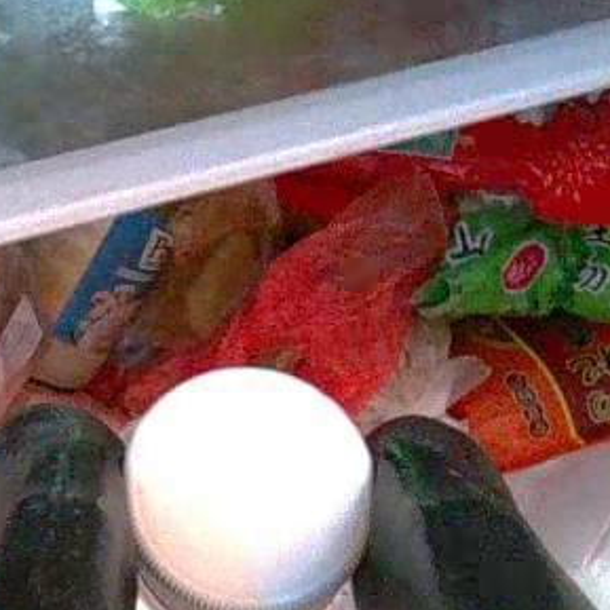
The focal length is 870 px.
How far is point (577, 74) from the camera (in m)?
0.325
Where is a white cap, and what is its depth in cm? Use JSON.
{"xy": [248, 469], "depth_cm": 8.8}
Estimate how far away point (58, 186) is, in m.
0.298
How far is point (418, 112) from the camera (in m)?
0.313
